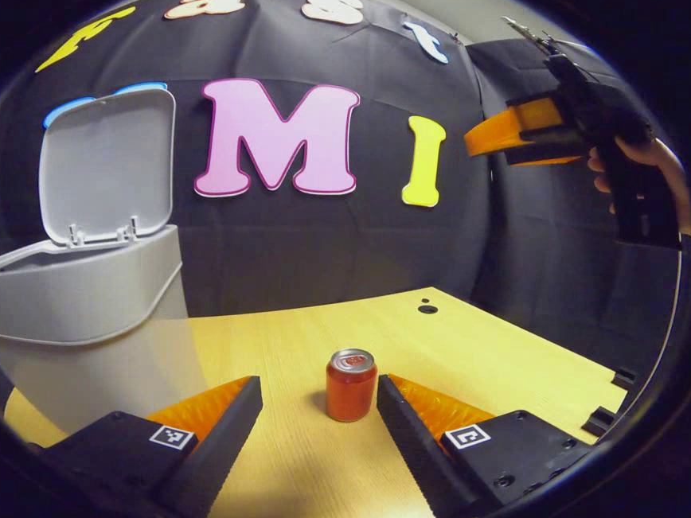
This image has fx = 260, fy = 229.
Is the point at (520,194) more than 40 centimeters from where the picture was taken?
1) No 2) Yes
2

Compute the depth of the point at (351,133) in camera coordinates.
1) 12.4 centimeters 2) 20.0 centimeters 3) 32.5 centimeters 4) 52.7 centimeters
4

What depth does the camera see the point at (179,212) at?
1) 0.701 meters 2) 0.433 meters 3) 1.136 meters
2

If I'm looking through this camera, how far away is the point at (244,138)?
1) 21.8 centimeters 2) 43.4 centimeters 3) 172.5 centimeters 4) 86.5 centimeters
2

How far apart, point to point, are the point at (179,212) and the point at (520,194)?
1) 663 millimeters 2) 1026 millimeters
2

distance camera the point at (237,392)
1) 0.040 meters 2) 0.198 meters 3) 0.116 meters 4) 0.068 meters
3

